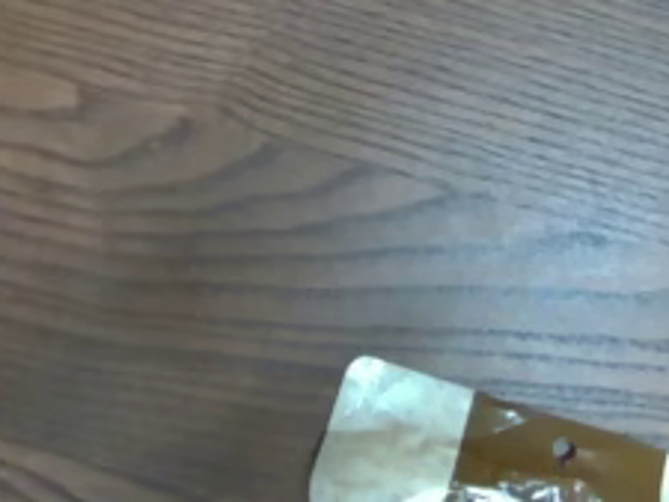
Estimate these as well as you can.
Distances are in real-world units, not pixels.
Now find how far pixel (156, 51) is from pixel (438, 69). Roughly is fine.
98 millimeters
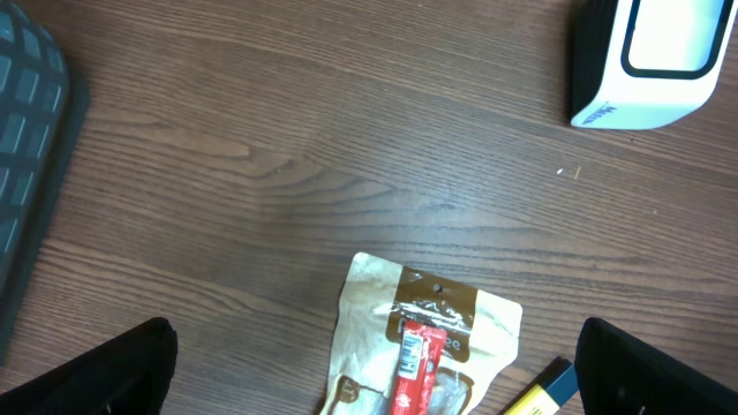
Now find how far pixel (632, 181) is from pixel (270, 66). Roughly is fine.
345 millimeters
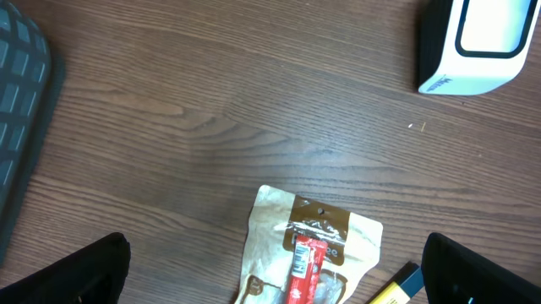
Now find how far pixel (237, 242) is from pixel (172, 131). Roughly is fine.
155 millimeters
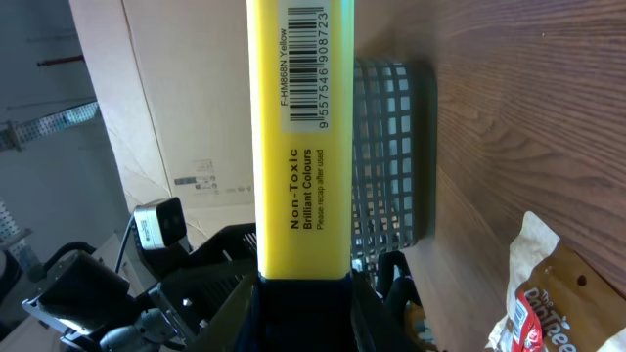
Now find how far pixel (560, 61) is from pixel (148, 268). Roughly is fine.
374 millimeters
